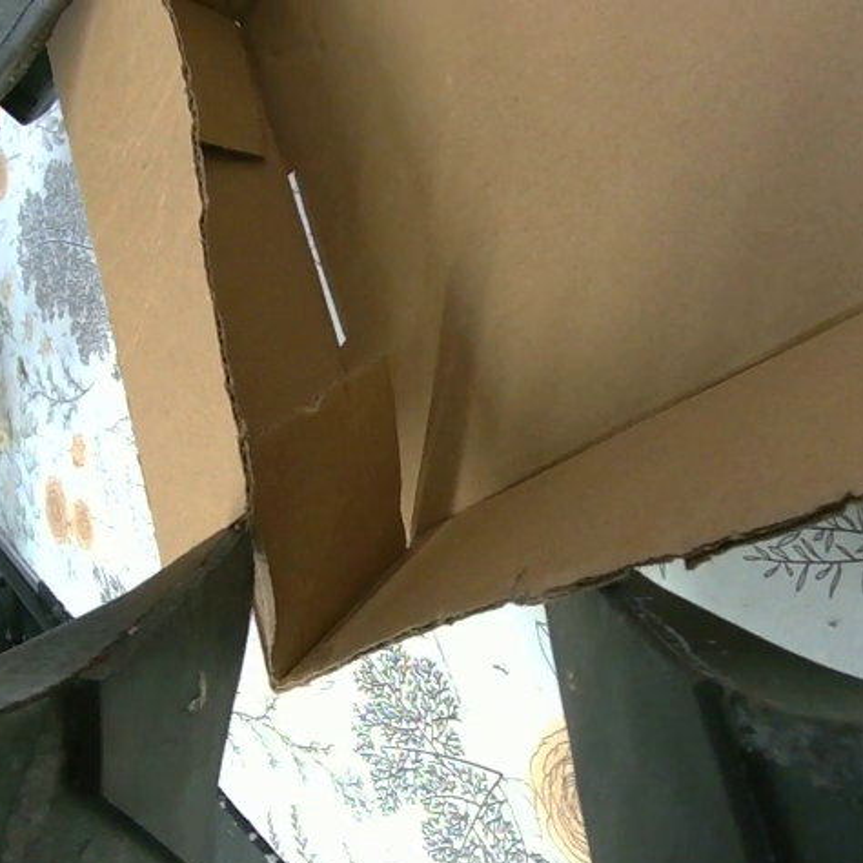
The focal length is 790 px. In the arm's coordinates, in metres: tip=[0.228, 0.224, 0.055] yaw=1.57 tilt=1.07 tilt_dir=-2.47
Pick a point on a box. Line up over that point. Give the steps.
Box: pixel (738, 244)
Going straight down, the gripper lands at: (447, 532)
Gap right in the image ≈ 0.045 m
Gap up in the image ≈ 0.054 m
Image right, in the arm's axes = (cos(yaw), sin(yaw)) = (cos(1.57), sin(1.57)) = (0.001, 1.000)
Image up, in the arm's axes = (-sin(yaw), cos(yaw)) = (-1.000, 0.001)
Move = gap right · image right + gap up · image up = 0.045 · (0.001, 1.000) + 0.054 · (-1.000, 0.001) = (-0.054, 0.045) m
Goal = tip + move = (0.228, 0.224) + (-0.054, 0.045) = (0.174, 0.269) m
Length of the move = √((-0.054)² + 0.045²) = 0.070 m
Lined up before moving (within 0.02 m)? 0.070 ≥ 0.02, so no
